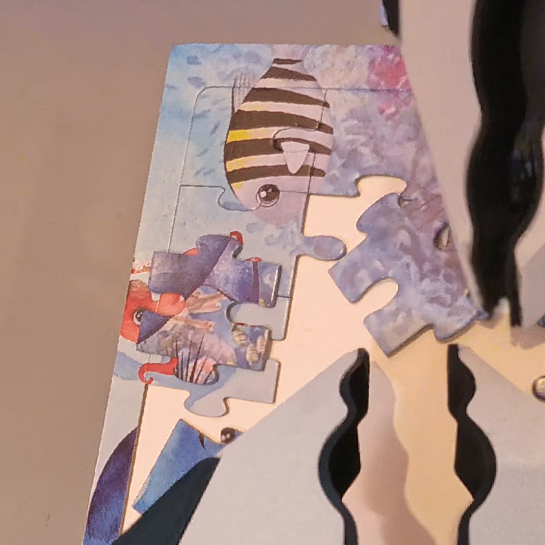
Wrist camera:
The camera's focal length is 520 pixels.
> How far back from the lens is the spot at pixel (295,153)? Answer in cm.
18.8 centimetres from the camera.
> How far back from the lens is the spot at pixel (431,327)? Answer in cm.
14.9 centimetres from the camera.
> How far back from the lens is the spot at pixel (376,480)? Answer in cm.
14.3 centimetres from the camera.
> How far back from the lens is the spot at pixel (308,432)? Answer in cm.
9.7 centimetres from the camera.
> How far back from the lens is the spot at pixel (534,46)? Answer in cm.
12.6 centimetres from the camera.
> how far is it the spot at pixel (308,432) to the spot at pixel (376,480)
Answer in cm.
It's about 6.0 centimetres.
